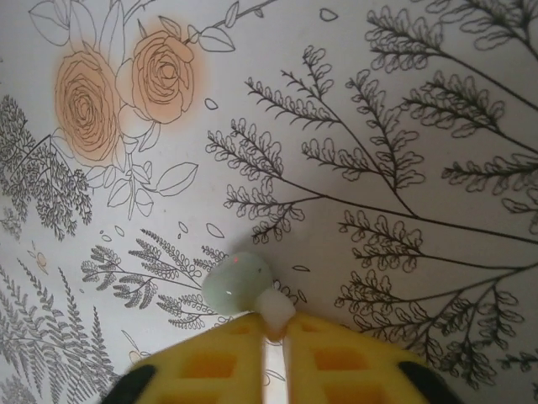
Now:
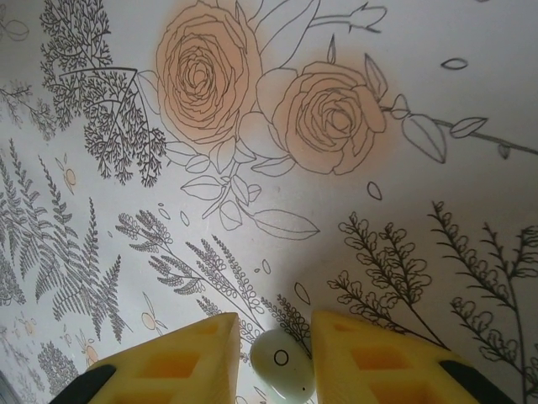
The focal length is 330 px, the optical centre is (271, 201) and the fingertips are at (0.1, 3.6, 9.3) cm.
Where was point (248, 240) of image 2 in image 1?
[162, 213]
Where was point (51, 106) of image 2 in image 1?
[12, 207]
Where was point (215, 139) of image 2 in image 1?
[110, 147]
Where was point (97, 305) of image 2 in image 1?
[97, 376]
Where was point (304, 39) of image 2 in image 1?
[125, 34]
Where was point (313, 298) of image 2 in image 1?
[223, 229]
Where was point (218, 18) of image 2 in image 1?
[78, 60]
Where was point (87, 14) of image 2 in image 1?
[11, 118]
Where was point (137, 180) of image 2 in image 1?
[80, 223]
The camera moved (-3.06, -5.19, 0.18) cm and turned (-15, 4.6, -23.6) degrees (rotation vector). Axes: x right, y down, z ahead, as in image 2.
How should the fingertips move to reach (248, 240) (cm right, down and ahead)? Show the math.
Match in image 1: (162, 213)
Lens distortion: small
Without the rotation = (162, 213) rotated by (15, -4.6, 23.6) degrees = (150, 72)
Disparity in y = 72 − 240 = -168 px
Pixels from centre = 72 − 201 = -129 px
Depth = (focal length × move down − pixels from centre × move ahead) ÷ disparity = (330 × (-5.19) − (-129) × 0.18) ÷ (-168) = (-1712.7 − (-23.22)) ÷ (-168) = -1689.48 ÷ (-168) = 10.1 cm
Right of the camera = (x − centre x) × depth ÷ focal length = (248 − 271) × 10.1 ÷ 330 = -0.7 cm
Down from the camera = (y − centre y) × depth ÷ focal length = (240 − 201) × 10.1 ÷ 330 = 1.2 cm
Offset = (right, down, depth) − fingertips = (-0.7, 1.2, 10.1) − (0.1, 3.6, 9.3) = (-0.8, -2.4, 0.8) cm
Between the fingers? no
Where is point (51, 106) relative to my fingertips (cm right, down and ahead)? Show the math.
Match in image 1: (12, 207)
Lens distortion: small
Without the rotation = (12, 207) rotated by (15, -4.6, 23.6) degrees = (-14, -10)
Disparity in y = -10 − 106 = -116 px
Pixels from centre = -10 − 201 = -211 px
Depth = (focal length × move down − pixels from centre × move ahead) ÷ disparity = (330 × (-5.19) − (-211) × 0.18) ÷ (-116) = (-1712.7 − (-37.98)) ÷ (-116) = -1674.72 ÷ (-116) = 14.4 cm
Right of the camera ≈ -9.8 cm
Down from the camera ≈ -4.2 cm
Offset = (right, down, depth) − fingertips = (-9.8, -4.2, 14.4) − (0.1, 3.6, 9.3) = (-9.9, -7.8, 5.1) cm
Between the fingers? no
